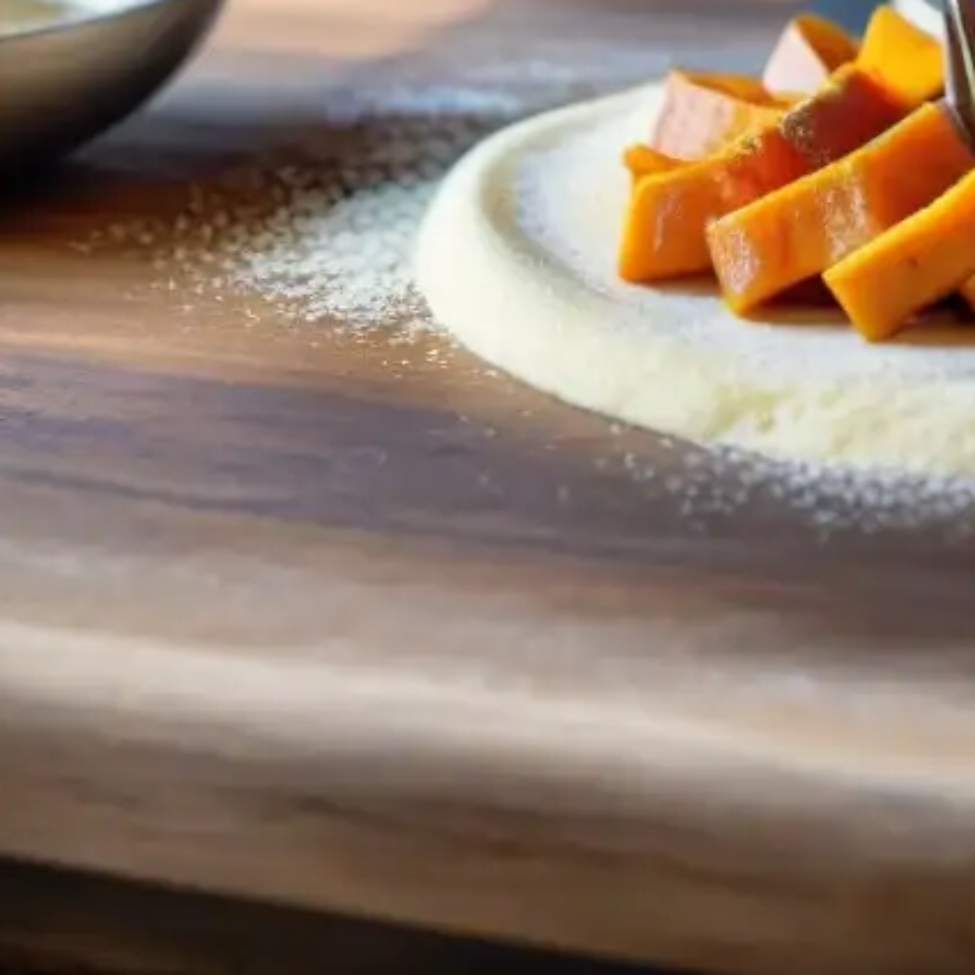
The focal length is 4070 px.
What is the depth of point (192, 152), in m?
1.072
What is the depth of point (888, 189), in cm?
94.5
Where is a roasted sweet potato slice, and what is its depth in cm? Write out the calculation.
Pixel: (748, 175)
Opposite edges: (617, 263), (884, 86)
Size in pixels = sqrt((884 - 617)^2 + (263 - 86)^2) = 320 px
True size: about 7.6 cm
Depth = focal length * true size / size in pixels = 4070 * 7.6 / 320 = 96.7 cm
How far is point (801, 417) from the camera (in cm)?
89.0
